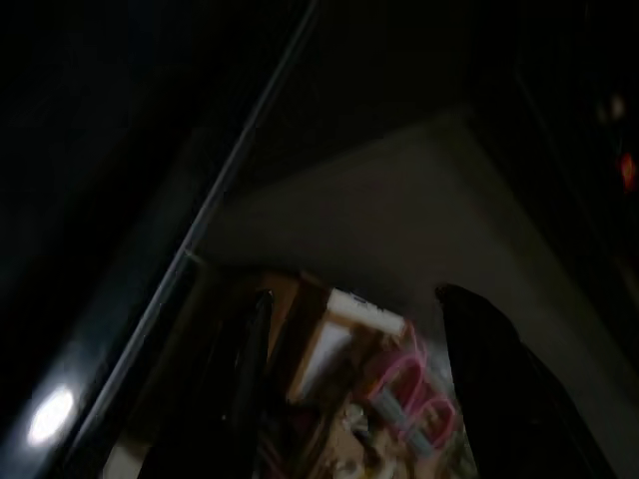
- pixel column 579, row 448 camera range: 6.1 centimetres
- pixel column 255, row 359 depth from viewpoint: 8.1 centimetres
- camera depth of pixel column 256, row 307: 9.2 centimetres
- pixel column 254, row 362 distance to camera: 8.0 centimetres
- pixel column 240, row 381 camera range: 7.4 centimetres
